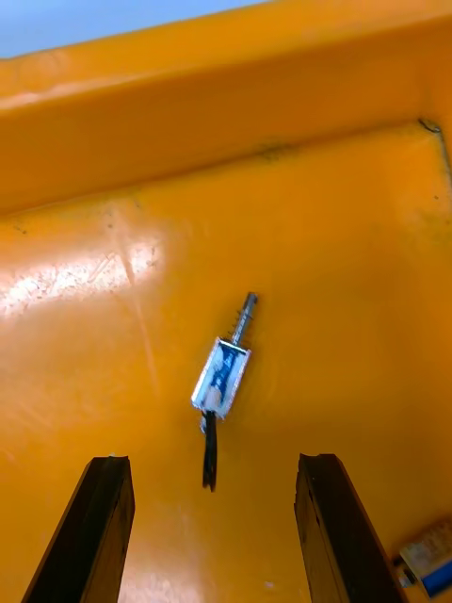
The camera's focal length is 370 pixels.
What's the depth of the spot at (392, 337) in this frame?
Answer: That's 0.17 metres.
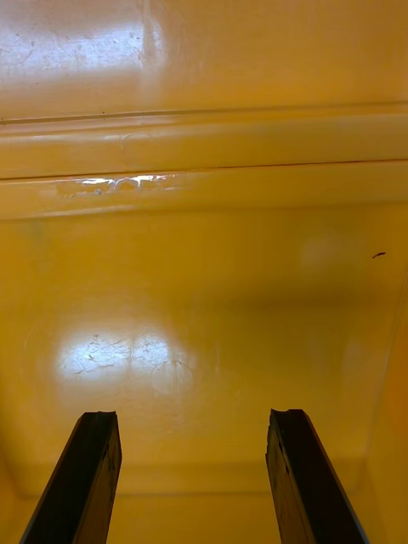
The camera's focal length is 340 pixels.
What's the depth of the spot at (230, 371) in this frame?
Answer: That's 0.23 metres.
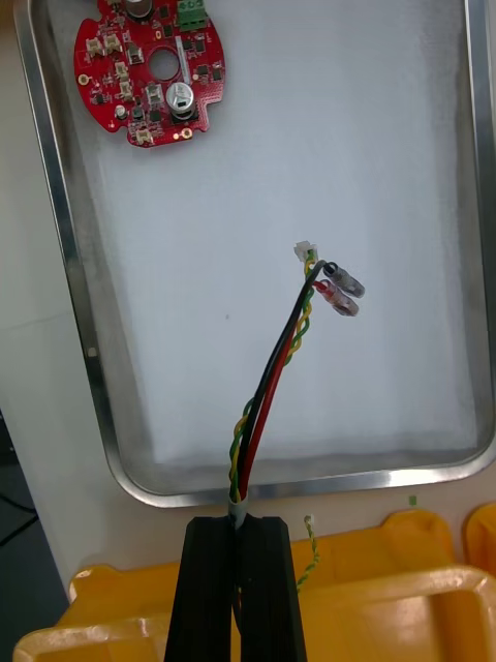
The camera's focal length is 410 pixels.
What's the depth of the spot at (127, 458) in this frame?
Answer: That's 0.28 metres.
